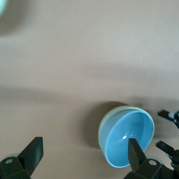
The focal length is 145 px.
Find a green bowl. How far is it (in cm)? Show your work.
Location: (103, 128)
Opposite edges: (103, 153), (147, 112)
Size in the image = sqrt((147 - 103)**2 + (153 - 112)**2) = 60 px
Physical size ~ 12.7 cm
Distance from the camera = focal length * physical size / size in the image = 145 * 12.7 / 60 = 30.7 cm
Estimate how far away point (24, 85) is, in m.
0.306
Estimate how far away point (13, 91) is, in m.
0.305
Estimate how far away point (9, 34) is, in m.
0.273
